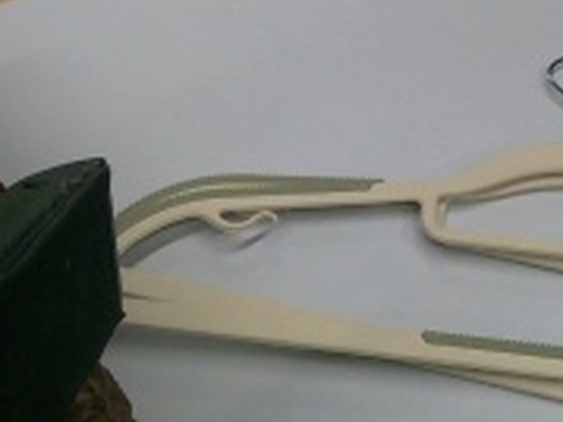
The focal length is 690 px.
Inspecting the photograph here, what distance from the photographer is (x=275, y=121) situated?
0.345 meters

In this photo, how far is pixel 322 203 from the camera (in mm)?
302

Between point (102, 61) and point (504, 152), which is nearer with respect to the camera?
point (504, 152)

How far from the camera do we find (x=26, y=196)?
0.087m

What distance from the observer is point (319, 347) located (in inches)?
10.08

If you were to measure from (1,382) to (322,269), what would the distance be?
215 mm

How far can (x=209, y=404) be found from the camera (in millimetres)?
245

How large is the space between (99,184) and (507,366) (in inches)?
7.59

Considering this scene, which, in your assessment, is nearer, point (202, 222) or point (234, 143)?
point (202, 222)

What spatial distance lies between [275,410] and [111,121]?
0.177m

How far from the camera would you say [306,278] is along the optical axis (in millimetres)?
278

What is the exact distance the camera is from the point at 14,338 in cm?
7.4

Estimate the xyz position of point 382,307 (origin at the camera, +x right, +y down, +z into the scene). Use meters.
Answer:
(0.040, 0.037, 0.268)

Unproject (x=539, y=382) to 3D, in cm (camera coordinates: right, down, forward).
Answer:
(9.2, 6.1, 24.2)

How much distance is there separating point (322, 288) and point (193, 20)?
0.690 ft

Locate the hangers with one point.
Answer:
(489,247)

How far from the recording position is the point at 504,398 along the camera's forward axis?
0.786 feet

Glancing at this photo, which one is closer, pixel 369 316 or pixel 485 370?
pixel 485 370
